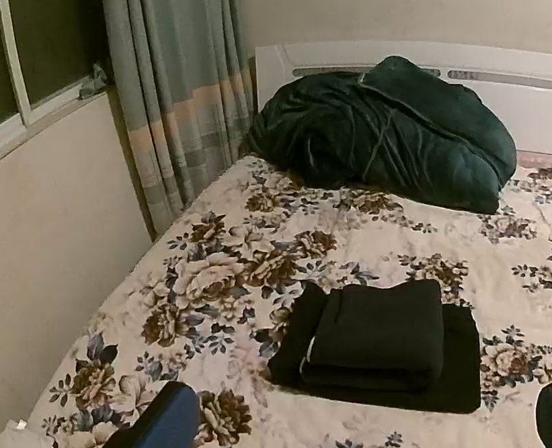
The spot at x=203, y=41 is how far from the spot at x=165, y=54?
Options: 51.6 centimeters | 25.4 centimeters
25.4 centimeters

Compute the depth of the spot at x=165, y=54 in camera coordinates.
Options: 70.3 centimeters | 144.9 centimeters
144.9 centimeters

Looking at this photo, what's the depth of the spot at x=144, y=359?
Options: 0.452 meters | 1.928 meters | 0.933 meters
0.933 meters

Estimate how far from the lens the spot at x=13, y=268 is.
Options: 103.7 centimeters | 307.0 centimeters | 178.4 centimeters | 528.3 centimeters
103.7 centimeters

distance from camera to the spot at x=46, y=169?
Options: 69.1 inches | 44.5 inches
44.5 inches

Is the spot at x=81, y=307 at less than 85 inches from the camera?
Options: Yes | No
Yes

